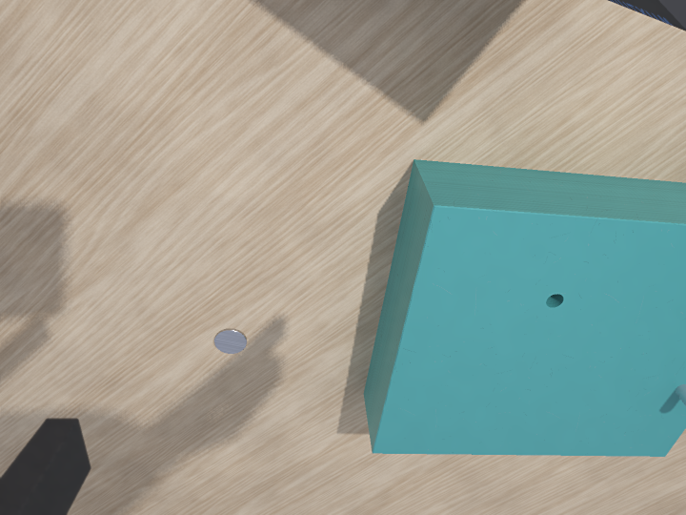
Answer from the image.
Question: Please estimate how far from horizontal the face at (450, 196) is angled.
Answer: Around 90°

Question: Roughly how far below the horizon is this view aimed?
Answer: Around 55°

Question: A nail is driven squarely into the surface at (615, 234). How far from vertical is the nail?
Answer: Around 0°

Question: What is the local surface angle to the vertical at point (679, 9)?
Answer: Around 90°

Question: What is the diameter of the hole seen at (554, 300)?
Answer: Around 0.009 m

